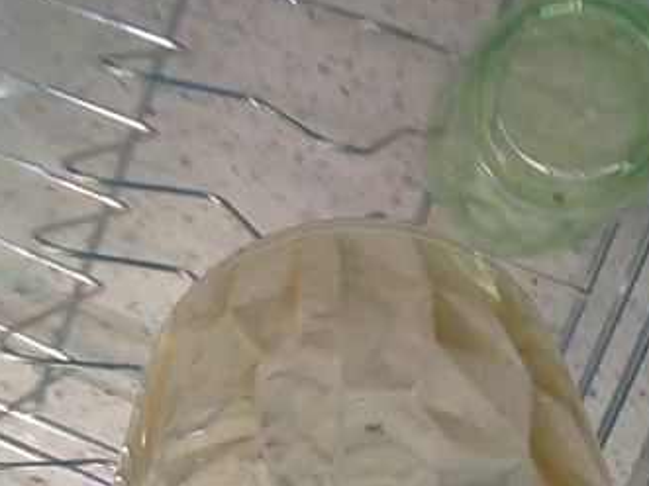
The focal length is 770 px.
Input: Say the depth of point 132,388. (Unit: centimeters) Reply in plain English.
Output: Point 132,388 sits 31 centimeters from the camera.
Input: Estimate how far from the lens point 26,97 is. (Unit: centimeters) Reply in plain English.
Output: From where the picture was taken, point 26,97 is about 33 centimeters away.
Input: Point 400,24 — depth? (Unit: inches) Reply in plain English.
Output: The camera is separated from point 400,24 by 12 inches.
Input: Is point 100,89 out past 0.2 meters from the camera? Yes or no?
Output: yes
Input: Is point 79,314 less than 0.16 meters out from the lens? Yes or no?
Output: no
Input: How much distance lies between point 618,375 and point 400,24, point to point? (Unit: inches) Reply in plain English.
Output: A straight line from point 618,375 to point 400,24 would be 6 inches long.
